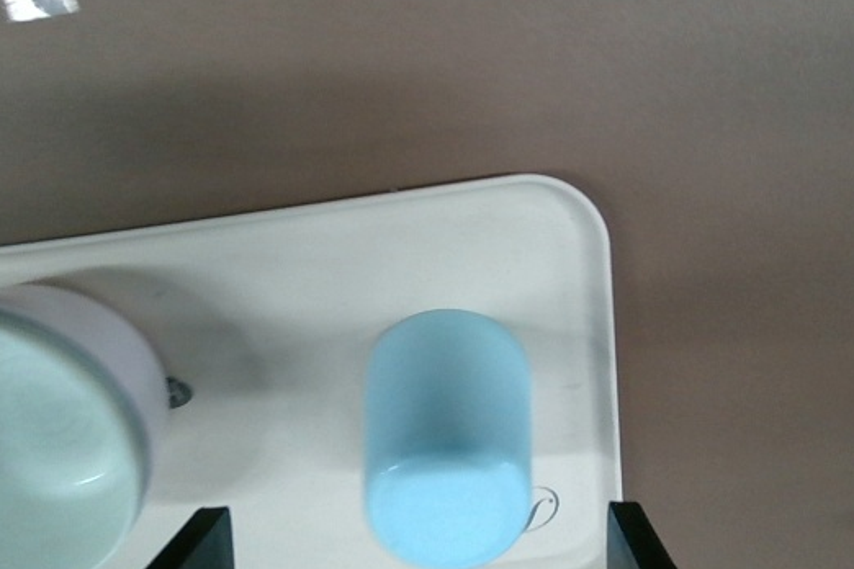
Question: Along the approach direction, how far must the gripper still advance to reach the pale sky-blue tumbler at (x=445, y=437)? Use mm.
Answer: Something like 36 mm.

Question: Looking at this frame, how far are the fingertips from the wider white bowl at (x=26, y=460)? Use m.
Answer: That's about 0.211 m.

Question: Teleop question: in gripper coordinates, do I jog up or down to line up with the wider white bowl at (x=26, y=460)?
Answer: It's down in the gripper's frame.

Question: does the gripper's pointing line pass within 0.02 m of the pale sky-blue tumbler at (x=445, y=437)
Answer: Yes.

